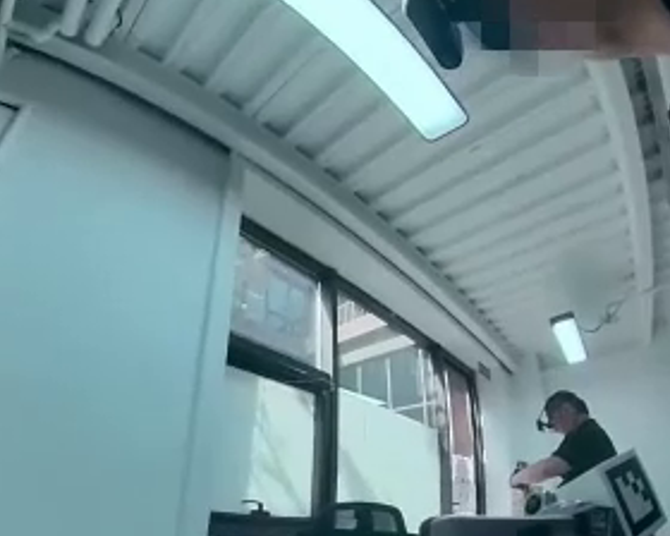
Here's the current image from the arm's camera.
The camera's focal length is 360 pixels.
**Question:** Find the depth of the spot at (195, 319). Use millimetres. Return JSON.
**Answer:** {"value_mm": 1255}

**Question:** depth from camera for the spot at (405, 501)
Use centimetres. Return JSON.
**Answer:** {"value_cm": 239.7}

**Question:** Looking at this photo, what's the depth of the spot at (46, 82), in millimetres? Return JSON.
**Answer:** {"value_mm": 1212}

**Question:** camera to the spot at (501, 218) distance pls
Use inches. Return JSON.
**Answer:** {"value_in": 105.4}

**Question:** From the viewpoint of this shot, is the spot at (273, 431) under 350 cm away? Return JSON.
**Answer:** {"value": true}

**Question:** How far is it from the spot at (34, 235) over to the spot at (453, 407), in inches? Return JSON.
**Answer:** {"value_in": 147.9}

